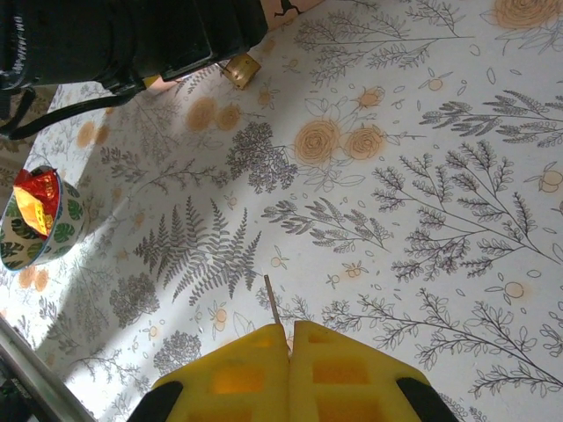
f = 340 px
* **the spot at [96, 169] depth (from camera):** 43.1 centimetres
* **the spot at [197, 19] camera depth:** 20.7 centimetres
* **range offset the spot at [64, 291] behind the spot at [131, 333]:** 7.0 centimetres
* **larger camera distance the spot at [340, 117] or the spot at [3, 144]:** the spot at [3, 144]
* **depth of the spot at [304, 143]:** 28.9 centimetres
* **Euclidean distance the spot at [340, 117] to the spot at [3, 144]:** 58.4 centimetres
